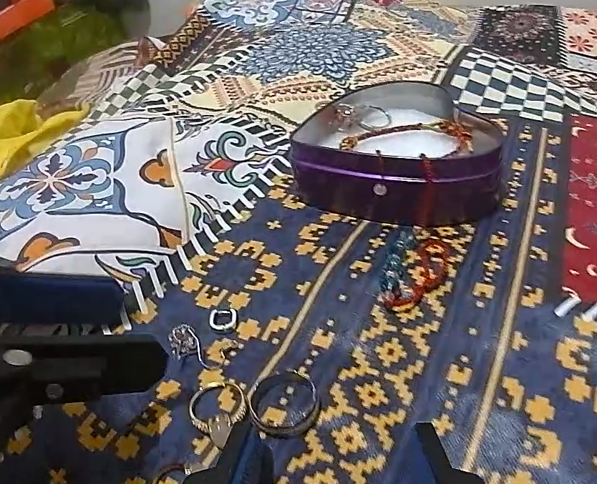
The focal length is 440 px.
When you look at this picture and think about how far things are from the camera, which would you say is nearer, the spot at pixel <48, 430> or the spot at pixel <434, 101>?
(A) the spot at pixel <48, 430> (B) the spot at pixel <434, 101>
A
When you look at this picture and think about how far things are from the camera, which would you say is nearer, the spot at pixel <374, 116> or the spot at pixel <96, 391>?
(A) the spot at pixel <96, 391> (B) the spot at pixel <374, 116>
A
When you look at this picture and think about how far things are from the camera, which would you say is nearer, the spot at pixel <446, 192> or the spot at pixel <316, 85>?
(A) the spot at pixel <446, 192> (B) the spot at pixel <316, 85>
A
Where along the depth axis is the spot at pixel <484, 450>, counting from the camera?
(A) 0.056 meters (B) 0.107 meters (C) 0.390 meters (D) 0.204 meters
B
Find the distance between the spot at pixel <374, 116> and the spot at pixel <484, 450>.
(A) 0.287 meters (B) 0.187 meters
B
How far are the spot at pixel <446, 192> and the spot at pixel <96, 391> from each other?
(A) 0.150 meters (B) 0.218 meters (C) 0.103 meters (D) 0.317 meters
A
What's the distance between the spot at pixel <434, 101> and the spot at pixel <48, 430>?
(A) 0.241 meters (B) 0.385 meters (C) 0.615 meters
A
